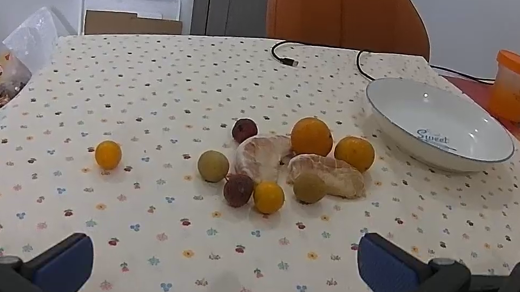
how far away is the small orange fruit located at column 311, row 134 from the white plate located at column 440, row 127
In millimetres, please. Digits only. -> 243
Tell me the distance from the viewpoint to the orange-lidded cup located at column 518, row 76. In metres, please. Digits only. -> 0.560
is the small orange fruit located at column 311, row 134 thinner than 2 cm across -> no
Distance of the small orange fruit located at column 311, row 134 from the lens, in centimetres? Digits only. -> 37.5
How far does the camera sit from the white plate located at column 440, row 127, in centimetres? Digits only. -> 49.5
